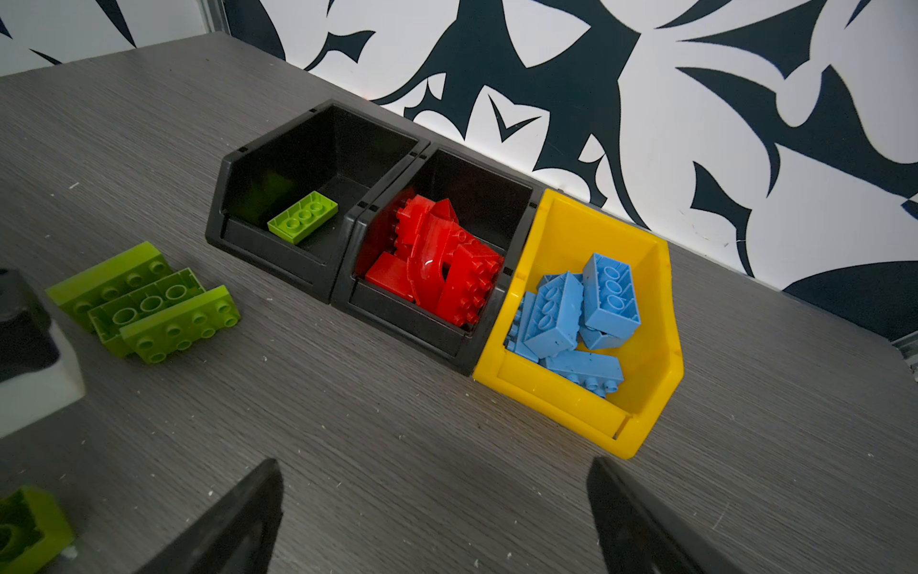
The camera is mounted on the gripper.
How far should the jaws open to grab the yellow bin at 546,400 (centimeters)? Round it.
12 cm

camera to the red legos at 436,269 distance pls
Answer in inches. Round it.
10 in

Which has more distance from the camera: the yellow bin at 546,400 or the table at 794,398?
the table

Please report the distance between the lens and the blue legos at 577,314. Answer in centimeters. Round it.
23 cm

